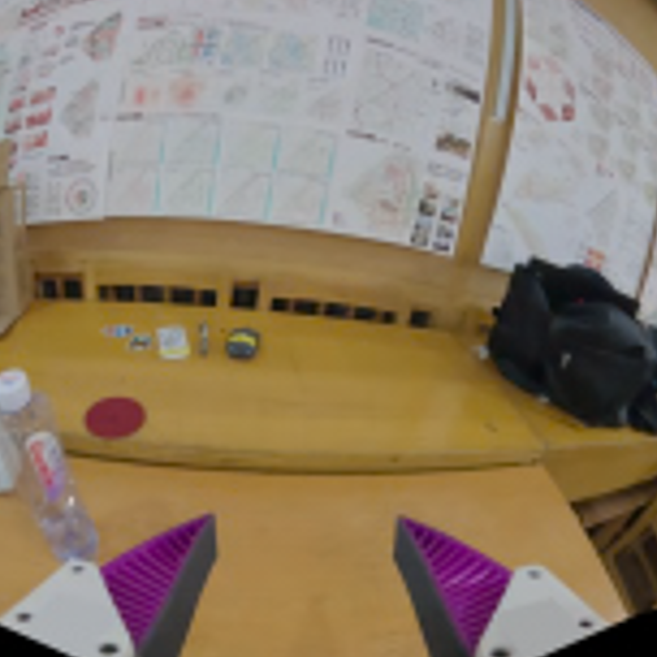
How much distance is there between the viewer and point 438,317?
99.8cm

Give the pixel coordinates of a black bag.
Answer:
(585,343)

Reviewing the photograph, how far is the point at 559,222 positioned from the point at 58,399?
1.253m

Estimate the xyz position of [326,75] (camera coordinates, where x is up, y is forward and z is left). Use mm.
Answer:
(555, 682, -4)

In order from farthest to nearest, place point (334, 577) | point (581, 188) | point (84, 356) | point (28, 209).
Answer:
point (581, 188) → point (28, 209) → point (84, 356) → point (334, 577)

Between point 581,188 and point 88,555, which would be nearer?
point 88,555

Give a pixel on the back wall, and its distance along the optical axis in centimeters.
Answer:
(278, 71), 66.3 centimeters

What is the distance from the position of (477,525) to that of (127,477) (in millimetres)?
491

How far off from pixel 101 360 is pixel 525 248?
1047 mm

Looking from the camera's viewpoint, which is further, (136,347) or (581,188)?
(581,188)

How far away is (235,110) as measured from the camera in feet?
2.261

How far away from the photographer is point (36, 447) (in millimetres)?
212

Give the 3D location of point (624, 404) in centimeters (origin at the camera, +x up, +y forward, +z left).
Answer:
(-14.4, 66.0, -69.6)

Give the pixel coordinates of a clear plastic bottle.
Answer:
(45,486)

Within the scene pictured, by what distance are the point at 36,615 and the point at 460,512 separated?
540 millimetres

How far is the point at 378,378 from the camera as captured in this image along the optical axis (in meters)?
0.682

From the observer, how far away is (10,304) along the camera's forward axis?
604 millimetres

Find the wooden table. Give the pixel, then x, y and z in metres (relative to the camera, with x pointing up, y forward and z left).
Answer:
[322,417], at (-0.130, 0.548, 0.009)

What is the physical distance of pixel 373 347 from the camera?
793 millimetres

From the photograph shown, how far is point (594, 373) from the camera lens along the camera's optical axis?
0.638m

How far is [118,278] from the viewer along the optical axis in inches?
31.19
